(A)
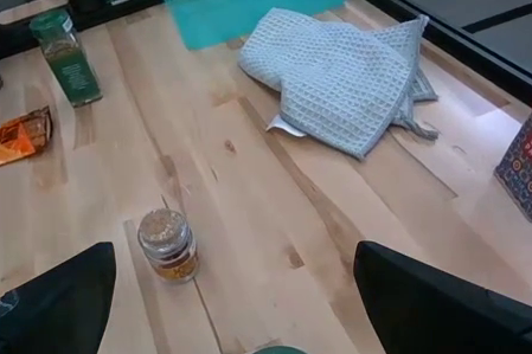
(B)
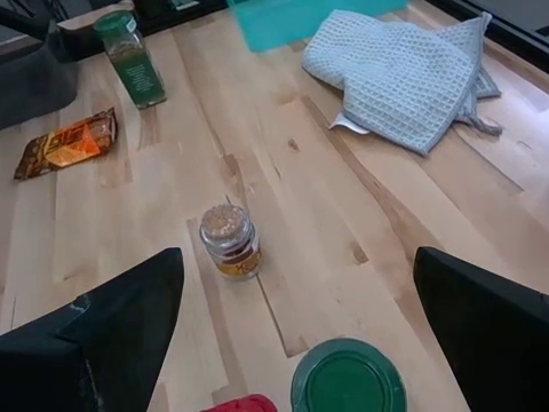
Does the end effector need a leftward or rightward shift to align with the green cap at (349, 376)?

right

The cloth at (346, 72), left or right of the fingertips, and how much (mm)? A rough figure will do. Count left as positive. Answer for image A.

-134

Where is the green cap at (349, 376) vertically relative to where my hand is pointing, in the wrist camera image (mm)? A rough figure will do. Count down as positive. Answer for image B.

60

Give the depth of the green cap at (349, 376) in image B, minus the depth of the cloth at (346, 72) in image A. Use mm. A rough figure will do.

-259

